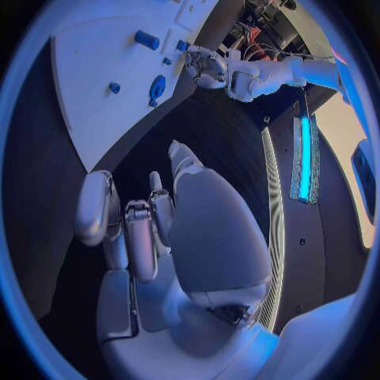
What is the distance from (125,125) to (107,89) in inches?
4.65

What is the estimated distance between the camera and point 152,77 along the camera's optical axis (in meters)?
0.199

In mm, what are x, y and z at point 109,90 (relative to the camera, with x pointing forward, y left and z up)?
(122, 131, 134)

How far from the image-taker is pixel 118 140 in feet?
0.821

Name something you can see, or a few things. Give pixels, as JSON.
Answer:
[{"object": "dark bench", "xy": [48, 199]}]

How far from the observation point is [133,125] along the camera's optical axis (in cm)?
27.0

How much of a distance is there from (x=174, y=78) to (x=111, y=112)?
26.3 centimetres

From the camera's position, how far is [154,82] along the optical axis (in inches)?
8.59

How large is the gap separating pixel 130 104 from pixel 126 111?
0.016 meters

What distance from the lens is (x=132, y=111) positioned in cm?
22.5

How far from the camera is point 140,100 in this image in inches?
8.87

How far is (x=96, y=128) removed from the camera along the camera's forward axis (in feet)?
0.467

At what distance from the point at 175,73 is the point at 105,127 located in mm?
275

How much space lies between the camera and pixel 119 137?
0.786ft

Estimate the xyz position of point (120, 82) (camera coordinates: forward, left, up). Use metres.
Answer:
(0.131, 0.118, 0.153)
